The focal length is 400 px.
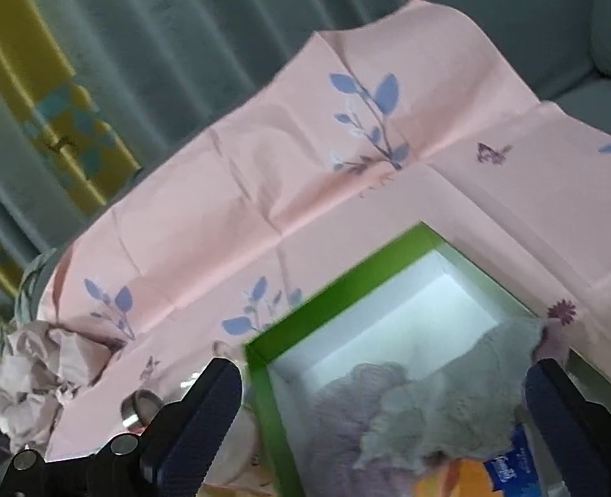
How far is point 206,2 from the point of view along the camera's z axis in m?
0.862

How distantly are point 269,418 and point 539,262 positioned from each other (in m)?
0.275

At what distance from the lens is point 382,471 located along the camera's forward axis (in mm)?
230

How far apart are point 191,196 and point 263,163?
5.31 inches

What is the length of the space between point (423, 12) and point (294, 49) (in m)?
0.482

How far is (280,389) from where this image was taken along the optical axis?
1.175 ft

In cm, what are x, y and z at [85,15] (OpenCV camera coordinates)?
(-62.7, -60.5, 81.2)

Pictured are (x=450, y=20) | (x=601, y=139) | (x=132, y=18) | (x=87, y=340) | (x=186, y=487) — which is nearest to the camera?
(x=186, y=487)

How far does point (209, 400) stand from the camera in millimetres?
95

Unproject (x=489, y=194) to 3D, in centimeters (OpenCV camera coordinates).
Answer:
(21.4, -6.5, 43.0)

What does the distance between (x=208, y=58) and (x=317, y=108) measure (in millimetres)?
524

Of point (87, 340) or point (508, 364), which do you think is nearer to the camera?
point (508, 364)

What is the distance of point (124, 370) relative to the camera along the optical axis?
622 mm

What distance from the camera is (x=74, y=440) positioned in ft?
1.820

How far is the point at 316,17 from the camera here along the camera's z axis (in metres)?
0.910

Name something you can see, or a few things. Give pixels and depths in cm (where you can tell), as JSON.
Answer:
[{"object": "crumpled pale cloth", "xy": [34, 385]}, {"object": "box", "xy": [285, 431], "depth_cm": 29.9}, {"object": "grey cloth", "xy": [458, 405], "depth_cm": 18.9}]

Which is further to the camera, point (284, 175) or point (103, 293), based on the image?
point (103, 293)

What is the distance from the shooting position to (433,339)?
0.327m
